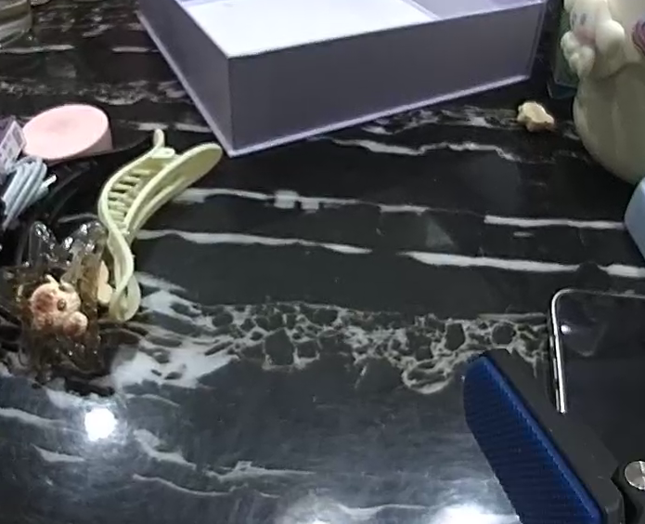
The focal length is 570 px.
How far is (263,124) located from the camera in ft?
0.95

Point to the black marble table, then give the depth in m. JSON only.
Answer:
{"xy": [335, 255], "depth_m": 0.251}

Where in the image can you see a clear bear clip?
[57,301]

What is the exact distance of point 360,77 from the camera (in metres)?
0.30

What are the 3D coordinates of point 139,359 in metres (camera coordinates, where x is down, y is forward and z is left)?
(0.038, 0.208, 0.068)

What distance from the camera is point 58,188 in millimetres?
239

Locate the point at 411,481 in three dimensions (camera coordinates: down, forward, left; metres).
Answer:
(0.074, 0.183, -0.032)

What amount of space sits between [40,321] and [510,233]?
20.8 cm

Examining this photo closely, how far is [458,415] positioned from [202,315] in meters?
0.11

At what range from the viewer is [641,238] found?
255 mm

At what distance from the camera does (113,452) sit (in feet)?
0.59

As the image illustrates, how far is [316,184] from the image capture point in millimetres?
283

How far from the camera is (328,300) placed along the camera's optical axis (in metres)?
0.23

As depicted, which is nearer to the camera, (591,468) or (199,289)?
(591,468)

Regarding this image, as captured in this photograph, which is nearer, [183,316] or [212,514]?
[212,514]

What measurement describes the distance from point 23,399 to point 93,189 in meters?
0.12

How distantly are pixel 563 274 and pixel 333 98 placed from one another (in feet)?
0.50

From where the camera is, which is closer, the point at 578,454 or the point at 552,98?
the point at 578,454

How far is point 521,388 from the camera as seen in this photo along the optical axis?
98 millimetres
